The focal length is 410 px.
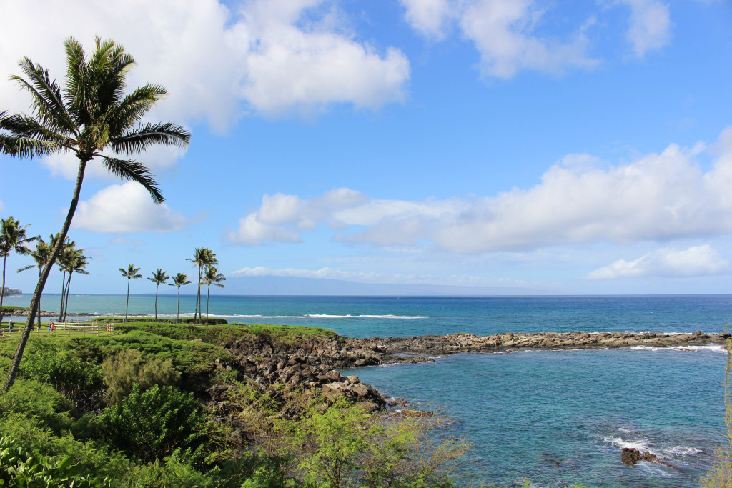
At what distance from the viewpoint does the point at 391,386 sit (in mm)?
33906

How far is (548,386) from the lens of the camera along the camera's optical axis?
34.2 m

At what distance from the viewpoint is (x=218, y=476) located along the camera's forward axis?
11.1 meters

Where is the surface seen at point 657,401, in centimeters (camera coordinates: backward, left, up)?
(-2950, -2080, -1128)

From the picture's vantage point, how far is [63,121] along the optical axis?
1505cm

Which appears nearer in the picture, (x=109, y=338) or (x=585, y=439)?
(x=585, y=439)

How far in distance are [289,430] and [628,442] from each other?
58.7 feet

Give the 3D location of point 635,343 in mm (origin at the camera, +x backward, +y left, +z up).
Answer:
(-58406, -38056, -14050)

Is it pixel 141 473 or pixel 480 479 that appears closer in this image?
pixel 141 473

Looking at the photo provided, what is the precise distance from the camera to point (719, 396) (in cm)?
3069

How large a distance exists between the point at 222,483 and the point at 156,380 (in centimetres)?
1177

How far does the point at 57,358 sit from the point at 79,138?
37.4 feet

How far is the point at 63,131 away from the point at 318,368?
87.7 ft

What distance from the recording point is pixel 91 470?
347 inches

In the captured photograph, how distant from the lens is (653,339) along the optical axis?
61.3 metres

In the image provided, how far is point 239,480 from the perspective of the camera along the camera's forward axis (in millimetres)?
11258

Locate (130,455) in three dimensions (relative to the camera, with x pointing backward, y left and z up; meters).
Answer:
(-13.33, 7.60, -6.83)

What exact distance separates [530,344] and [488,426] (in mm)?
38404

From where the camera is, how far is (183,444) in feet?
46.3

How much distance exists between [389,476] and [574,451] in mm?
12561

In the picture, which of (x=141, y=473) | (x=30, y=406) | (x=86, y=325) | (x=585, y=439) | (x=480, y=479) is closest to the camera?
(x=141, y=473)

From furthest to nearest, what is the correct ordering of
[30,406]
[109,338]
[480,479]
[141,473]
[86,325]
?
[86,325] > [109,338] > [480,479] > [30,406] > [141,473]

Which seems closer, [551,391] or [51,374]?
[51,374]
